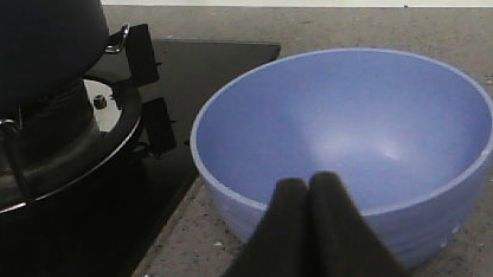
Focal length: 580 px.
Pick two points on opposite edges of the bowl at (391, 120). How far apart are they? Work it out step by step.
Real size: about 14.0 cm
Edge pixels: (193, 125), (487, 172)
Apparent size = sqrt((487 - 193)^2 + (172 - 125)^2) = 298 px
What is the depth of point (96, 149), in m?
0.39
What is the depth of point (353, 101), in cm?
35.6
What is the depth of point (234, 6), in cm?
63.5
